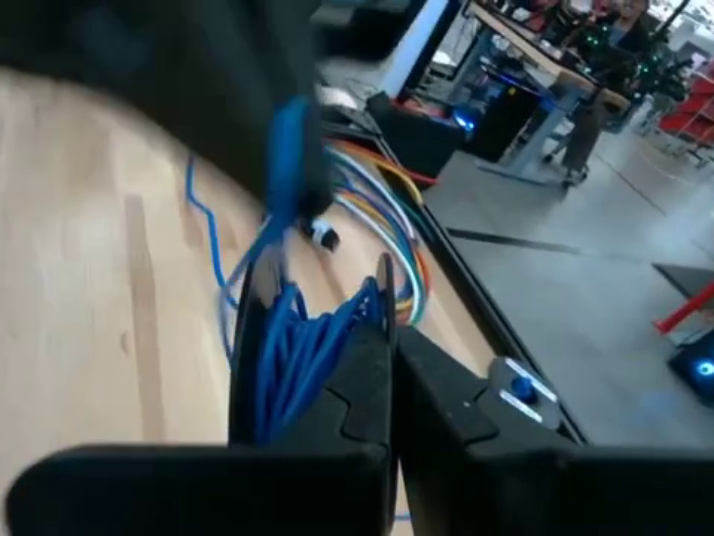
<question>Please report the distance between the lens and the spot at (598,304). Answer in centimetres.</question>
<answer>The depth is 246 centimetres.</answer>
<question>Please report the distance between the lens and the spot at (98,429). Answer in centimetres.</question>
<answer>The depth is 25 centimetres.</answer>
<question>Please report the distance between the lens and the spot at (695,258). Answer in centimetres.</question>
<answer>The depth is 369 centimetres.</answer>
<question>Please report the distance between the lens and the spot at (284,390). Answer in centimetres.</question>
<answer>The depth is 10 centimetres.</answer>
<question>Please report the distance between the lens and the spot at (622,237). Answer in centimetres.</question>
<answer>The depth is 336 centimetres.</answer>
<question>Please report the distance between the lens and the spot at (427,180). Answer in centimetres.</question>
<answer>The depth is 246 centimetres.</answer>
